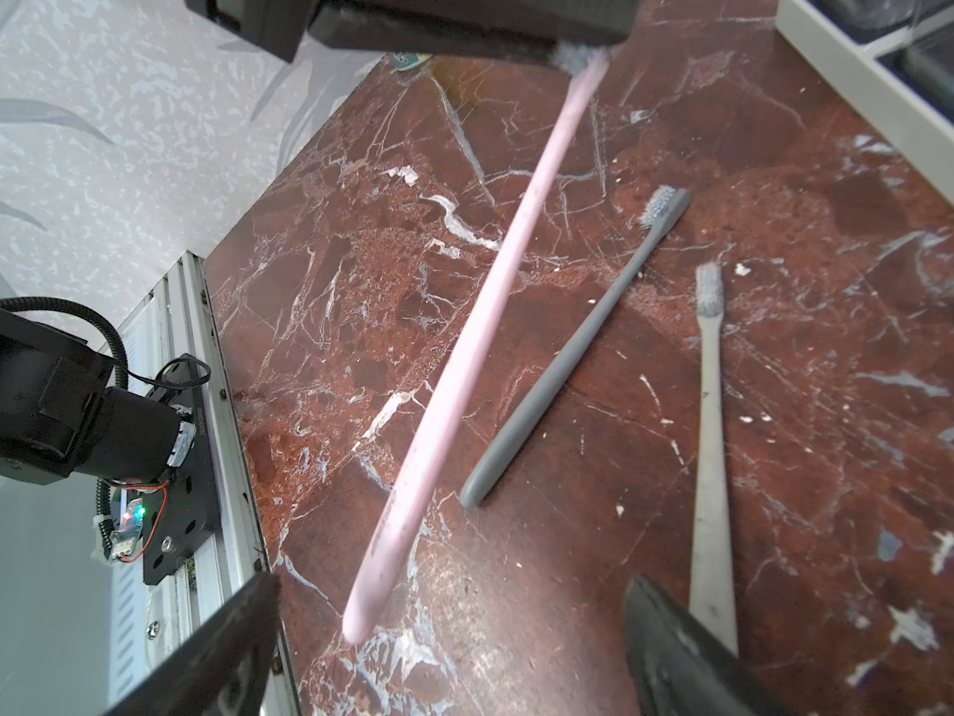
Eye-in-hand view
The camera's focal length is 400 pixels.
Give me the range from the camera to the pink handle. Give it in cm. 10.7 cm
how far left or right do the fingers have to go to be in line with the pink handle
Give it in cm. left 0.8 cm
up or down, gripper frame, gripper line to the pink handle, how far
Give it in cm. up 1.8 cm
